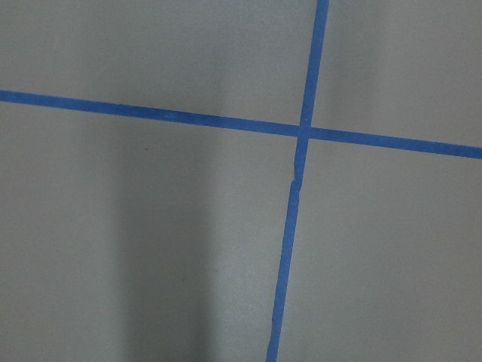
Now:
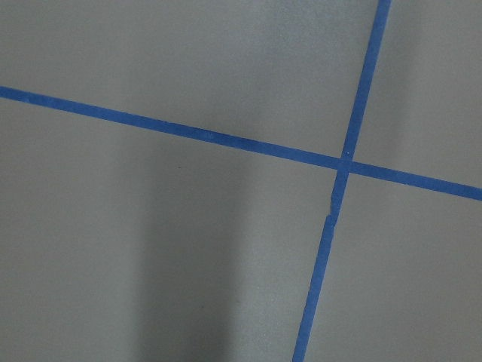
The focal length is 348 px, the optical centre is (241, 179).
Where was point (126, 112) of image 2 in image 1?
[87, 100]
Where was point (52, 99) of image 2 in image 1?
[12, 94]
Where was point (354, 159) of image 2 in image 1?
[312, 125]
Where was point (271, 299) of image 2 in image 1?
[247, 265]
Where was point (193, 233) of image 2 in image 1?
[166, 211]
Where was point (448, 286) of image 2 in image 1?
[409, 236]
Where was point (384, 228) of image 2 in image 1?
[346, 188]
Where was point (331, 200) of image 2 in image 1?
[294, 167]
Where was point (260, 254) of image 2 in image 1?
[232, 224]
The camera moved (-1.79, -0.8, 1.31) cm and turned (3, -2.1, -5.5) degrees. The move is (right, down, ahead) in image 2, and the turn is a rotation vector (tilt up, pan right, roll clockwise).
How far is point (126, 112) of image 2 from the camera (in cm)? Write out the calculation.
Same point in image 1: (87, 100)
Lens distortion: small
With the camera's turn undone = (87, 100) rotated by (-3, 2.1, 5.5) degrees = (111, 107)
Shift in x = 111 - 126 = -15 px
Pixels from centre = 111 - 241 = -130 px
Depth = (focal length × move right - pixels from centre × move ahead) / shift = (348 × (-1.79) - (-130) × 1.31) / (-15) = (-622.92 - (-170.3)) / (-15) = -452.62 / (-15) = 30.2 cm
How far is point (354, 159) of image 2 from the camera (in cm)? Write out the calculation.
Same point in image 1: (312, 125)
Lens distortion: small
With the camera's turn undone = (312, 125) rotated by (-3, 2.1, 5.5) degrees = (329, 151)
Shift in x = 329 - 354 = -25 px
Pixels from centre = 329 - 241 = 88 px
Depth = (focal length × move right - pixels from centre × move ahead) / shift = (348 × (-1.79) - 88 × 1.31) / (-25) = (-622.92 - 115.28) / (-25) = -738.2 / (-25) = 29.5 cm
